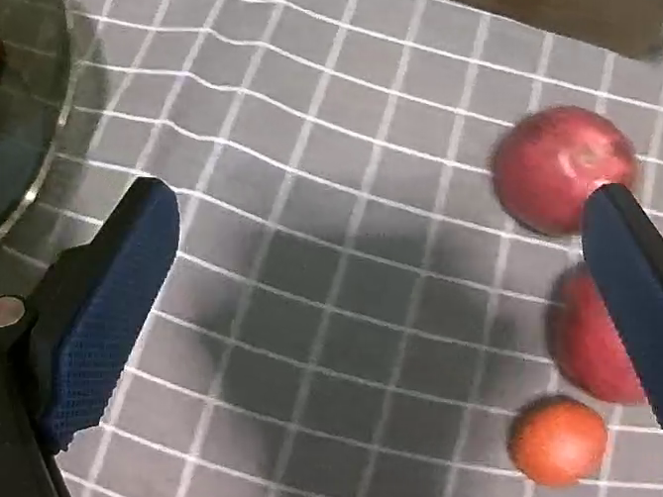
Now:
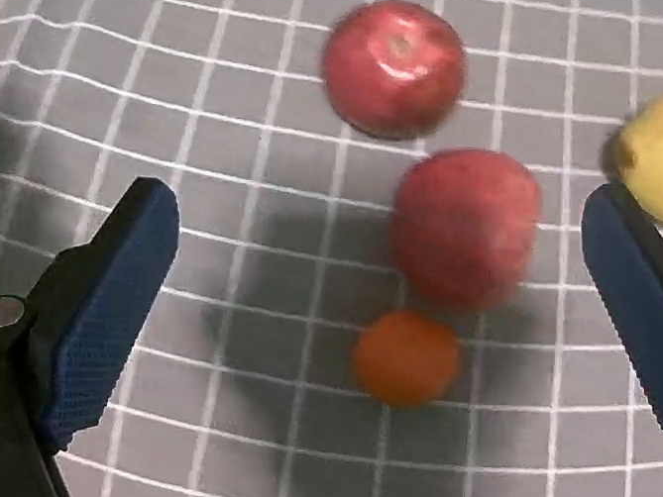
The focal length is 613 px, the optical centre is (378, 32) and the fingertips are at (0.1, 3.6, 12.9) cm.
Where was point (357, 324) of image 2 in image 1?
[511, 410]
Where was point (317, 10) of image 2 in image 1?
[485, 101]
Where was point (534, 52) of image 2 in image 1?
out of view
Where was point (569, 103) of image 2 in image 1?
out of view
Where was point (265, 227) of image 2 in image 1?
[430, 314]
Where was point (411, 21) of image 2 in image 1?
[602, 134]
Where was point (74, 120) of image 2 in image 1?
[237, 193]
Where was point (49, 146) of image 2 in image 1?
[209, 219]
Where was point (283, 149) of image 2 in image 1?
[450, 238]
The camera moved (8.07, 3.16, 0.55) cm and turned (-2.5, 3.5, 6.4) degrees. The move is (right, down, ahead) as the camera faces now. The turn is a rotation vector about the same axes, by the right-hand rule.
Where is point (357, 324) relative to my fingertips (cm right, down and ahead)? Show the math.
Match in image 1: (511, 410)
Lens distortion: too large to triangulate
Estimated depth ≈ 26.8 cm
Right of the camera ≈ -1.0 cm
Down from the camera ≈ 13.9 cm
From the fingertips = (right, down, depth) - fingertips = (-1.0, 13.9, 26.8) - (0.1, 3.6, 12.9) = (-1.1, 10.3, 13.9) cm
Between the fingers? no
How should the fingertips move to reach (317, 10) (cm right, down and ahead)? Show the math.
Match in image 1: (485, 101)
Lens distortion: small
Corrected for the turn = (485, 101) rotated by (2.5, -3.5, -6.4) degrees = (452, 63)
Parallax in x = 452 - 317 = 135 px
Pixels from centre = 452 - 378 = 74 px
Depth = (focal length · move right - pixels from centre · move ahead) / parallax = (613 · 8.07 - 74 · 0.55) / 135 = (4946.91 - 40.7) / 135 = 4906.21 / 135 = 36.3 cm
Right of the camera = (x - centre x) · depth / focal length = (317 - 378) · 36.3 / 613 = -3.6 cm
Down from the camera = (y - centre y) · depth / focal length = (10 - 32) · 36.3 / 613 = -1.3 cm
From the fingertips = (right, down, depth) - fingertips = (-3.6, -1.3, 36.3) - (0.1, 3.6, 12.9) = (-3.7, -4.9, 23.4) cm
Between the fingers? no
